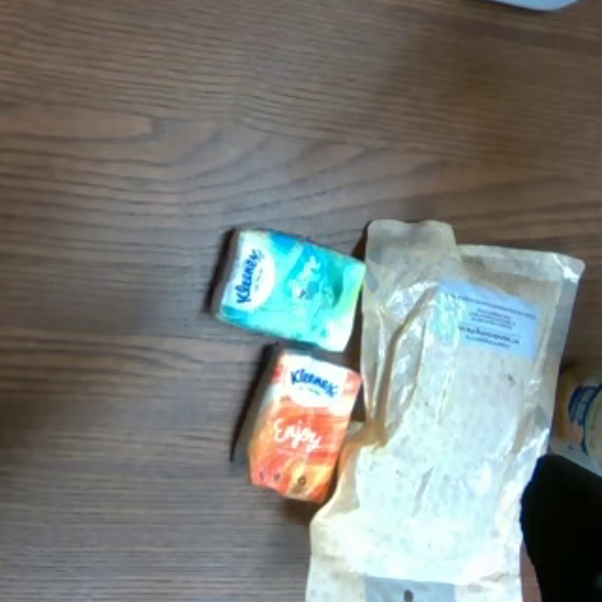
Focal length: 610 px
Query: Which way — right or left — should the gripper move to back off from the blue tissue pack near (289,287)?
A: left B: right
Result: A
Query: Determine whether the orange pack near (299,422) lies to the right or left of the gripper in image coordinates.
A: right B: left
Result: A
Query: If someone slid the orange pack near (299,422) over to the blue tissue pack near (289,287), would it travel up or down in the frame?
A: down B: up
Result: B
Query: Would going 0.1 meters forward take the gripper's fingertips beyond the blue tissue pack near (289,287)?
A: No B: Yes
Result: A
